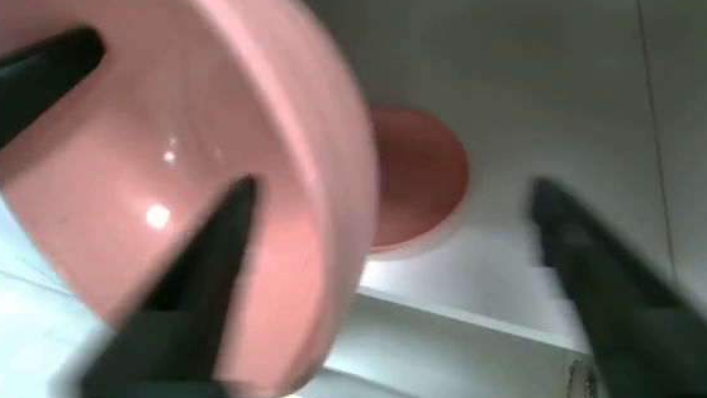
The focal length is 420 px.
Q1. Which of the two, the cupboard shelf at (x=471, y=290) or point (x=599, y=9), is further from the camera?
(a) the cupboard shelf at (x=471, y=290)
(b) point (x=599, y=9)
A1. b

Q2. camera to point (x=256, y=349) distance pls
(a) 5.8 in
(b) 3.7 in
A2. a

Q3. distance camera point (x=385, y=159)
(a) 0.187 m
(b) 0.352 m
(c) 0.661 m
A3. b

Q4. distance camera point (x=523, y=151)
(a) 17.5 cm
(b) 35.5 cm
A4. b

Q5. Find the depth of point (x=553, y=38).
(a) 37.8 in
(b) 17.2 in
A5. b

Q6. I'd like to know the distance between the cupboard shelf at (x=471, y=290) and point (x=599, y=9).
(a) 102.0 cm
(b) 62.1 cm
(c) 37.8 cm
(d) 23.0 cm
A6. c

